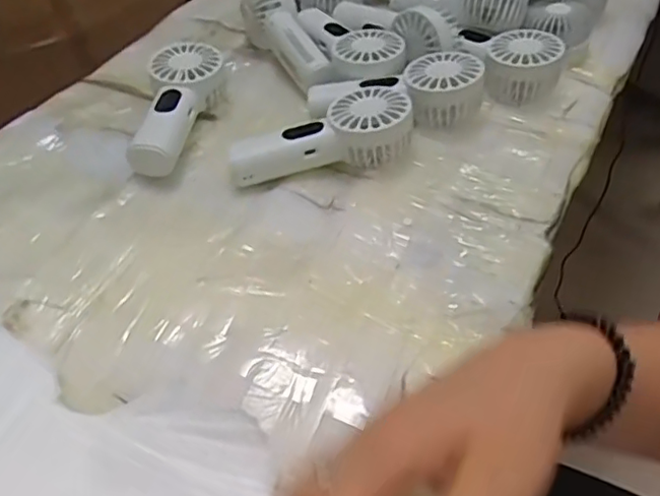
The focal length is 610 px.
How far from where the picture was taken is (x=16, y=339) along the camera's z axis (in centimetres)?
37.0

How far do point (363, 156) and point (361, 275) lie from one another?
9.8 centimetres

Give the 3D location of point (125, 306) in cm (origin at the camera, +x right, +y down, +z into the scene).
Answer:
(-12.8, 3.7, 38.4)

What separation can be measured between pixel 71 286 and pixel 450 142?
291mm

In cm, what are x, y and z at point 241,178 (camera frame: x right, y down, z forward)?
(-6.5, -5.0, 44.5)

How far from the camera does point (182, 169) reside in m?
0.472

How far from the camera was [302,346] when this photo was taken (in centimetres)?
35.3

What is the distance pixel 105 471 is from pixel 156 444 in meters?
0.028

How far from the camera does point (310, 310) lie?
1.220 feet

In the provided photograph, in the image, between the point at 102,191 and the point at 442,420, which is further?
the point at 102,191

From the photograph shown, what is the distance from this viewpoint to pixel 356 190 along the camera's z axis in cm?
43.9

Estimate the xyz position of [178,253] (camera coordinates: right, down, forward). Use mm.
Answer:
(-102, 4, 411)

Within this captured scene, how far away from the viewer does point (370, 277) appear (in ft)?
1.294

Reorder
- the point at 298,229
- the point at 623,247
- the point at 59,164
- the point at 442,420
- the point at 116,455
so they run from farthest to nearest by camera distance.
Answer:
the point at 623,247, the point at 59,164, the point at 298,229, the point at 116,455, the point at 442,420

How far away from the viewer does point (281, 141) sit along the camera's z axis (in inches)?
17.50

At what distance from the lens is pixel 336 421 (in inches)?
12.81

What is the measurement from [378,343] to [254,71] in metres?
0.314

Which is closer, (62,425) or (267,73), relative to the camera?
(62,425)

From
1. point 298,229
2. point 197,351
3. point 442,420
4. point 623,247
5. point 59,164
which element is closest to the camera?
point 442,420

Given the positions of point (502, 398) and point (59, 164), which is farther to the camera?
point (59, 164)

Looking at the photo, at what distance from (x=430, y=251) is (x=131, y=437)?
0.215m

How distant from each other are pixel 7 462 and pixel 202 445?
102 millimetres

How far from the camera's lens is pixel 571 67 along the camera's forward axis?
54.2 cm
